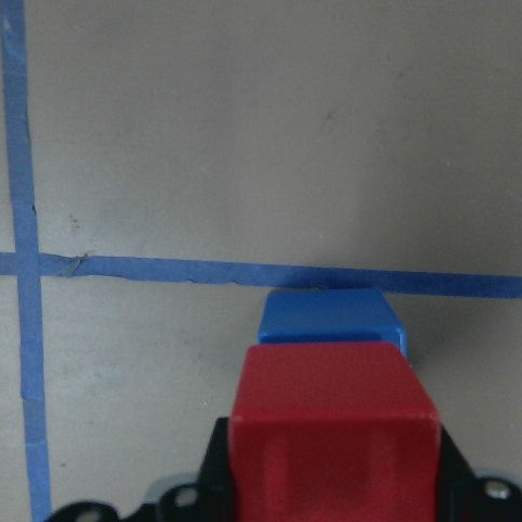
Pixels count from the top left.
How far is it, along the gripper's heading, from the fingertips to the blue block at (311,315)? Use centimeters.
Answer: Approximately 2.5 cm
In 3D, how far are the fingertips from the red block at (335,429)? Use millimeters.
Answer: Approximately 46 mm
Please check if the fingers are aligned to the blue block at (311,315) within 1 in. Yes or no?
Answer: No
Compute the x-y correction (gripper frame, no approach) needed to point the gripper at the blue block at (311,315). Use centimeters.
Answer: Left: 0.4 cm, up: 3.7 cm
